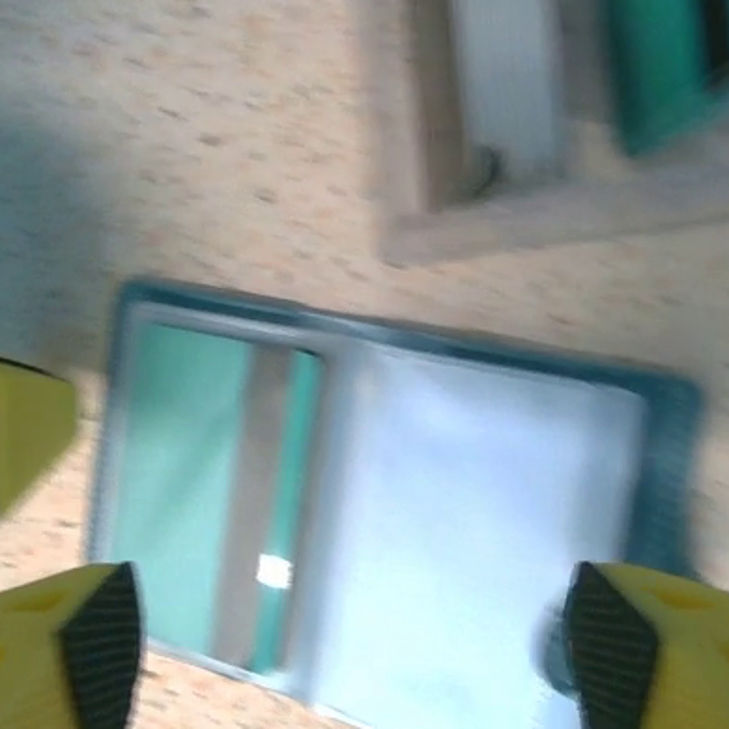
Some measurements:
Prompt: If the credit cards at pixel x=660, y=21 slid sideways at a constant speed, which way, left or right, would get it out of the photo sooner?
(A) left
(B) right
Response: B

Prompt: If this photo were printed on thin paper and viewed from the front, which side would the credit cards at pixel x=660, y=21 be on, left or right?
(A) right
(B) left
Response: A

